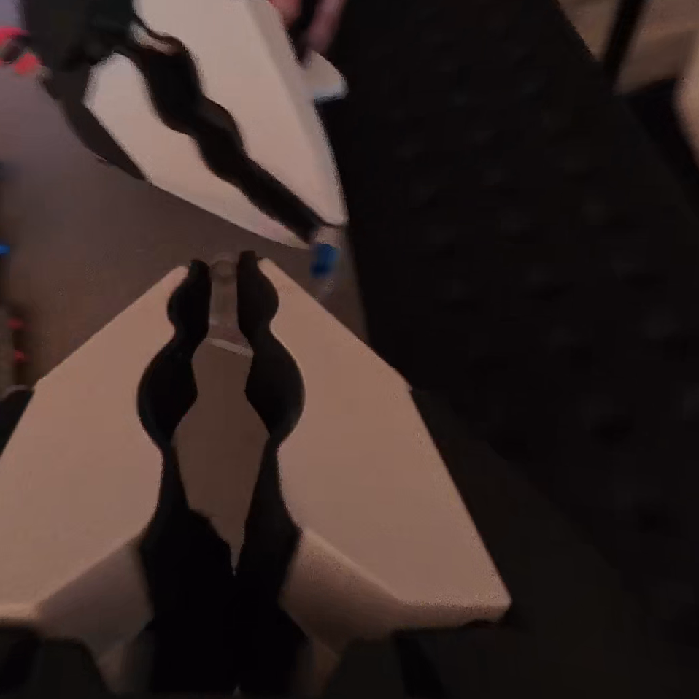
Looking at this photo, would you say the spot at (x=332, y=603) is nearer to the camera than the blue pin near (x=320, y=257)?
yes

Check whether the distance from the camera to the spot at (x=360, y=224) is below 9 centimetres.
no

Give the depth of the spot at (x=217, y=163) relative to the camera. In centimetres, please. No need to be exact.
That's 17 centimetres.

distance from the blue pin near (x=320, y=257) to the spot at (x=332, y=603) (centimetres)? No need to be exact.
Roughly 11 centimetres in a straight line.

